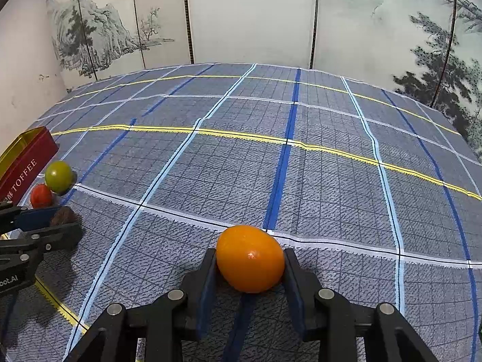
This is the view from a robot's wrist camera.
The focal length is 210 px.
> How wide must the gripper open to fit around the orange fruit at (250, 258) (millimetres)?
34 mm
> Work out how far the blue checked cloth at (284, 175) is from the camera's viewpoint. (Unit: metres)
0.174 m
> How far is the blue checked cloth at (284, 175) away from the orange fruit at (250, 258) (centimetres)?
9.7 cm
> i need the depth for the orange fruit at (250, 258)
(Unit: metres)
0.096 m
